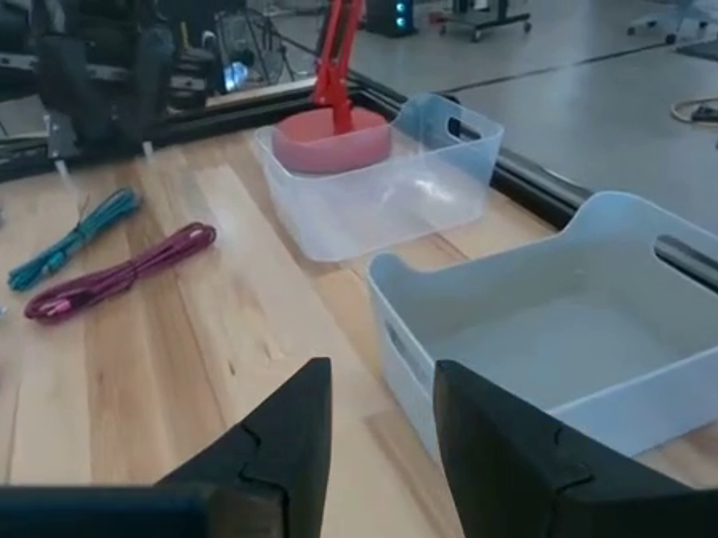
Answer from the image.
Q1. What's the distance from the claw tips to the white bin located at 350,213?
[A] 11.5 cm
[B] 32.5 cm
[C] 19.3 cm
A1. B

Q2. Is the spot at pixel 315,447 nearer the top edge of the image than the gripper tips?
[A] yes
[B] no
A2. B

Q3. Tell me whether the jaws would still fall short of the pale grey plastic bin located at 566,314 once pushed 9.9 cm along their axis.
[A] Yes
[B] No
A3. A

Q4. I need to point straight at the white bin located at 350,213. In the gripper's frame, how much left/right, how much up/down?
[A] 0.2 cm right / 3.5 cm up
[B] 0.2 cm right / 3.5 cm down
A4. B

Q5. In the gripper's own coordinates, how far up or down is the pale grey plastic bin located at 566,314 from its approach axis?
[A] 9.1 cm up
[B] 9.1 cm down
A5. B

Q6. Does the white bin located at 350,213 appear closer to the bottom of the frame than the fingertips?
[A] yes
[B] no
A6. B

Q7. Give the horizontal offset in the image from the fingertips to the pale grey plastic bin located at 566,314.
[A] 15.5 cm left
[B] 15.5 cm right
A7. B

